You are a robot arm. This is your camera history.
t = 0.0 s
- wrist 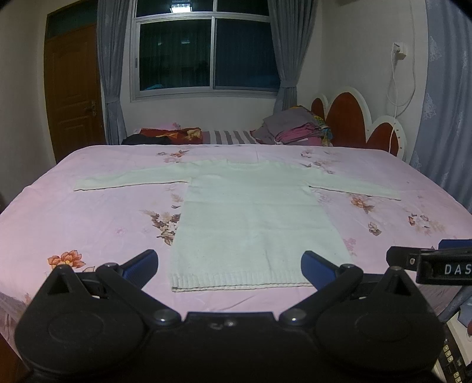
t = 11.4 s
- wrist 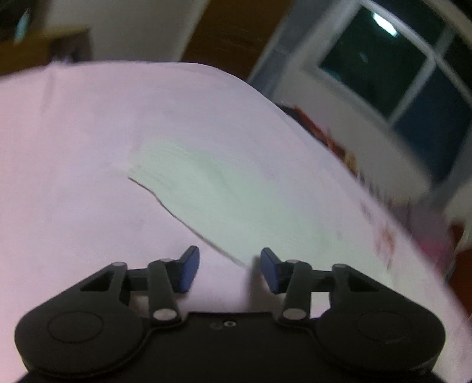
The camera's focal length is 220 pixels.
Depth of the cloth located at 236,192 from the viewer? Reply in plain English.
The depth is 0.227 m.
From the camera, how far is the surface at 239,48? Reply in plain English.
That's 1.620 m.
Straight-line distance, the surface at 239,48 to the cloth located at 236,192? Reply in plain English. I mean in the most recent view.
Around 1.935 m.
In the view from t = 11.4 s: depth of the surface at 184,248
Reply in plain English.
It's 0.158 m away.
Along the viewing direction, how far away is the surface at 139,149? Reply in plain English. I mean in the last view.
Around 0.196 m.
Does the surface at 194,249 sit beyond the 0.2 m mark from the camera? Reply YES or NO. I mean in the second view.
NO
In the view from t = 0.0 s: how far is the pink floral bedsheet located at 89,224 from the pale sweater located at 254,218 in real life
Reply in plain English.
Close to 0.395 m.
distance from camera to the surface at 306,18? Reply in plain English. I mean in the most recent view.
1.168 m, roughly.
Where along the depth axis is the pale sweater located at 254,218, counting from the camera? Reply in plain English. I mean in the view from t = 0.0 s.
Roughly 0.502 m.
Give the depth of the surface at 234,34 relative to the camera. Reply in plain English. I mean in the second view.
It's about 1.572 m away.
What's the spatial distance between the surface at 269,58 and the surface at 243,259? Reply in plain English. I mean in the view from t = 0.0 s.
Approximately 2.358 m.
